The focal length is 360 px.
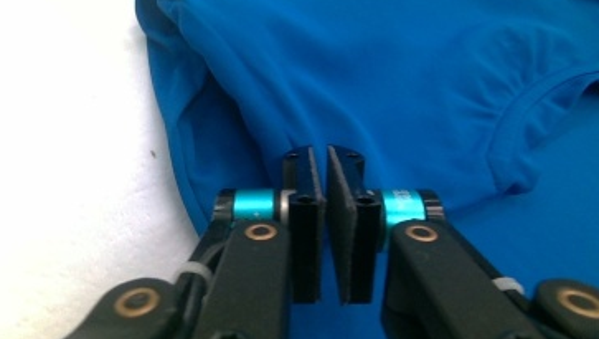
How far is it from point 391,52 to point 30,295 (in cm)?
15.9

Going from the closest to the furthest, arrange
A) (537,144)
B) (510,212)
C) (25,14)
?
(25,14) → (510,212) → (537,144)

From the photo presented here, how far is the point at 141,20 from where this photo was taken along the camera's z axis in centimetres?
11.9

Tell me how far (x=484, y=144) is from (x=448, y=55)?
4.9 centimetres

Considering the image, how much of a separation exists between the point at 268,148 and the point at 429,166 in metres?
0.067

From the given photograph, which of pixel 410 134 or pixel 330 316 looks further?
pixel 410 134

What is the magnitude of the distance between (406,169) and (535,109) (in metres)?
0.094

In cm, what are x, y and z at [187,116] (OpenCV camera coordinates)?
(-3.2, -1.5, 10.3)

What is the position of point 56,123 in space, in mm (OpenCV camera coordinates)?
(-76, -14, 110)

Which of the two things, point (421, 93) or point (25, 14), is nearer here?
point (25, 14)

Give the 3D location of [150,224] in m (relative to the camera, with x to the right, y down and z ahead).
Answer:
(-0.044, 0.016, 0.105)

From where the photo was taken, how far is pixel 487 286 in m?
0.059

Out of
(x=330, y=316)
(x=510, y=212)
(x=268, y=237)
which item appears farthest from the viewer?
(x=510, y=212)

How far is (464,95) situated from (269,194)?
12.2cm

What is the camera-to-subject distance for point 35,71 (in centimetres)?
11.5

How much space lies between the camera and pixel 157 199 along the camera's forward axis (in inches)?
4.28

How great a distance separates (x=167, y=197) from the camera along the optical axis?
11.0cm

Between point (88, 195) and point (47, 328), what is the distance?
0.118 ft

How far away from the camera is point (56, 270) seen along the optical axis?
3.64 inches

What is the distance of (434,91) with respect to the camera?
16.1 centimetres

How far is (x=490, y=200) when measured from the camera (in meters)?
0.148

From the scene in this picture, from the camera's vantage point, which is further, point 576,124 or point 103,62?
point 576,124

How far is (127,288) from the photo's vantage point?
0.194 feet
